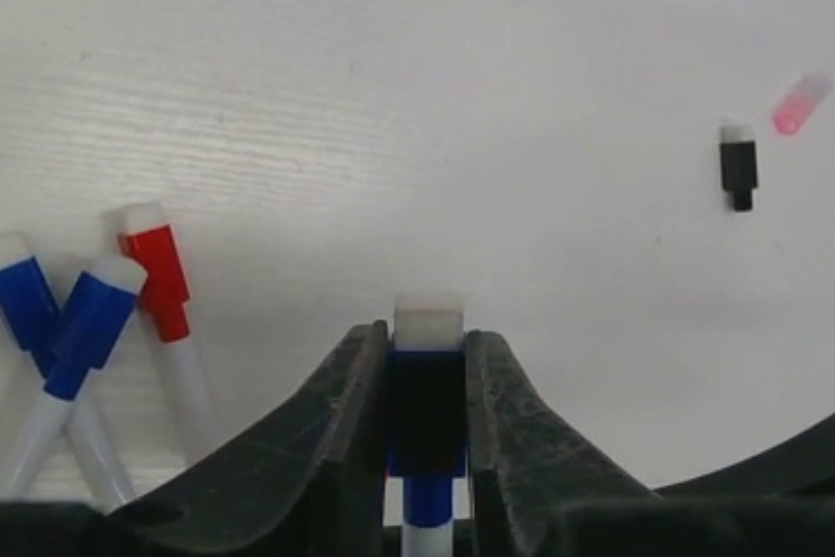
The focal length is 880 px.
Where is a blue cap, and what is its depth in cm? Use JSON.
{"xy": [101, 303], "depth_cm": 22.9}
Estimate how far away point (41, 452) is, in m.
0.24
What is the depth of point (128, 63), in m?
0.25
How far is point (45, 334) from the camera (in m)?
0.23
